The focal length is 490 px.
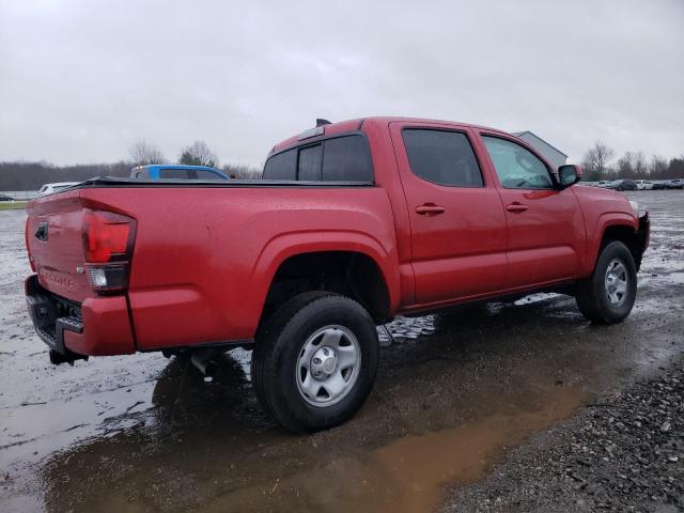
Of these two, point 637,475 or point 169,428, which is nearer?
point 637,475

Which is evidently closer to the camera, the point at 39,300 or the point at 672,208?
the point at 39,300

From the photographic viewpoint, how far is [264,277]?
107 inches

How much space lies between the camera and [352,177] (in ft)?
11.9

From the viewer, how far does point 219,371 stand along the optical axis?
4172 millimetres

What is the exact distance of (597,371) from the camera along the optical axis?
379cm

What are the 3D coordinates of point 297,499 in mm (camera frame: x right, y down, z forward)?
(-212, 1164, 2354)

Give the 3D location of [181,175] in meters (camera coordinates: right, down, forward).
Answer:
(-5.38, -2.70, 16.44)

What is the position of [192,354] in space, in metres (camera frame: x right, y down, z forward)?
(-0.95, 0.62, 3.14)

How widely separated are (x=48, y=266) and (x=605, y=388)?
151 inches

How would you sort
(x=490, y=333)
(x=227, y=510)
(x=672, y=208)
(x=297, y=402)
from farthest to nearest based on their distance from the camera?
(x=672, y=208)
(x=490, y=333)
(x=297, y=402)
(x=227, y=510)

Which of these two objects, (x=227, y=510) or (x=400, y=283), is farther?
(x=400, y=283)

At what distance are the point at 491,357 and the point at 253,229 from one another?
8.36 feet

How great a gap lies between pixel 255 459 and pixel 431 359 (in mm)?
1980

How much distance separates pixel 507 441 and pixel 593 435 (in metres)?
0.49

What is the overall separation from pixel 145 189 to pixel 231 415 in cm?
166

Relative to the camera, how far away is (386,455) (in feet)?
8.89

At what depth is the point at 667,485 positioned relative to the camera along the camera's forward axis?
7.61 ft

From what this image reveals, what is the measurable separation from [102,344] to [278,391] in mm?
954

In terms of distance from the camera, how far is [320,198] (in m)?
3.02

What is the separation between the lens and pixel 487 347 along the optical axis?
4.50 metres

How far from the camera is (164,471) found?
8.71 ft

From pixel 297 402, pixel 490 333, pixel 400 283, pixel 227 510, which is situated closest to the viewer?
pixel 227 510
